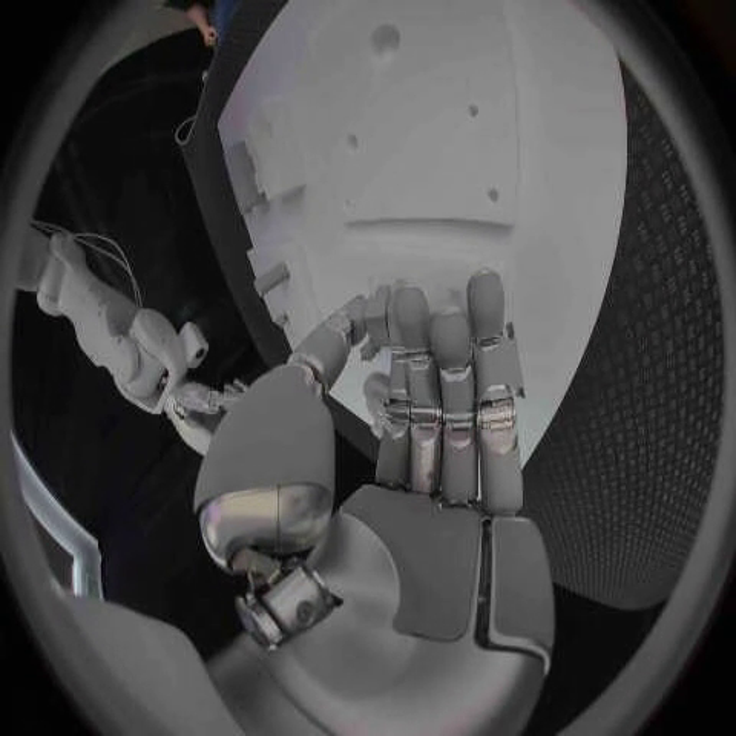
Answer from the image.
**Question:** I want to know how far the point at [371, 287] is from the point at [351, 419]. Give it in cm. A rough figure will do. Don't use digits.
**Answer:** Twenty-four centimetres

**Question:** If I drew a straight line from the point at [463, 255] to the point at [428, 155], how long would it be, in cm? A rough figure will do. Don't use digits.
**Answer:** Five centimetres

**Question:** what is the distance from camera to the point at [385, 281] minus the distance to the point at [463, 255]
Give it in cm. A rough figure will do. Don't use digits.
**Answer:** Four centimetres

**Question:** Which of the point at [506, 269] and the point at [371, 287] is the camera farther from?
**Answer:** The point at [371, 287]

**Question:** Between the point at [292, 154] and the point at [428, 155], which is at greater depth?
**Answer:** The point at [292, 154]

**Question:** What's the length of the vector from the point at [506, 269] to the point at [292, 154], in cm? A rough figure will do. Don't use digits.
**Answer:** Seventeen centimetres

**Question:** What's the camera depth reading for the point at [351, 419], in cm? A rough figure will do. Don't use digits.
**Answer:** Thirty-six centimetres

